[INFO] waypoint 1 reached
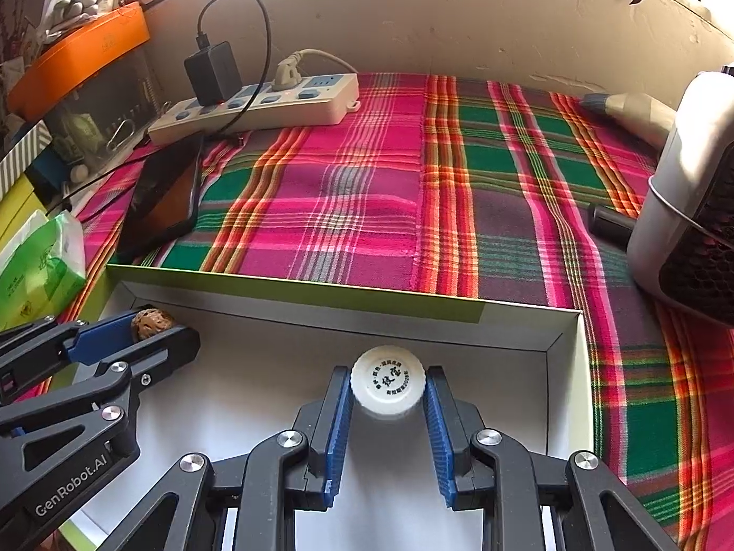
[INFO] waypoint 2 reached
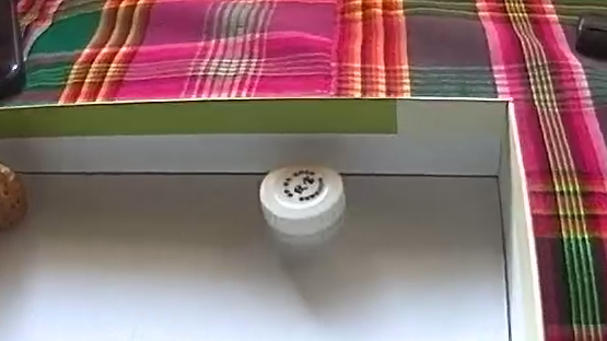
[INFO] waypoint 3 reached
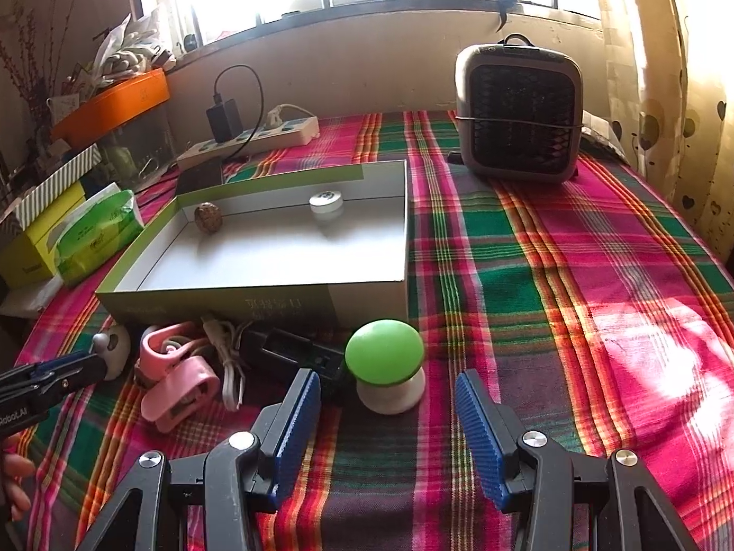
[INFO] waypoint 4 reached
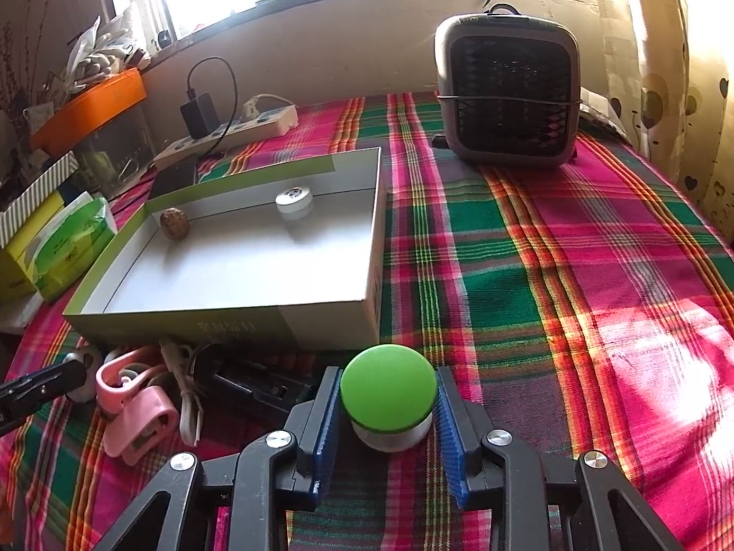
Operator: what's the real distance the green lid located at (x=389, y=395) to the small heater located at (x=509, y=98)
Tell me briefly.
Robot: Estimated: 22.3 centimeters.
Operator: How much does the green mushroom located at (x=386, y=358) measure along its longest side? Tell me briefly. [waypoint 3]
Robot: around 4.4 centimeters
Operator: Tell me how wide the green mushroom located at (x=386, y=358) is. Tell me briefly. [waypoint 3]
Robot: roughly 3.0 centimeters
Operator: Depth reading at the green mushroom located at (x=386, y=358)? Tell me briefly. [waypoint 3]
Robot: It's roughly 13.0 centimeters from the lens.
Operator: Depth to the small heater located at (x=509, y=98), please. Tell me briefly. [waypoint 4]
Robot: The camera is 19.9 centimeters from the small heater located at (x=509, y=98).
